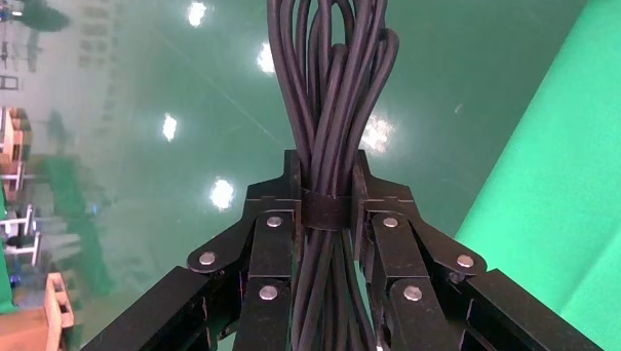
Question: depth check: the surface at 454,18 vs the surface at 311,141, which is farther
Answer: the surface at 454,18

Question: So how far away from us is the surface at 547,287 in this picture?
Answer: about 416 mm

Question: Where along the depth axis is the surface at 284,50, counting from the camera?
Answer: about 147 mm

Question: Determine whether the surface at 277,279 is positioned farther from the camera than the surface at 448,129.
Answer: nope

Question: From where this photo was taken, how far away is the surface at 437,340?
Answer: about 85 mm

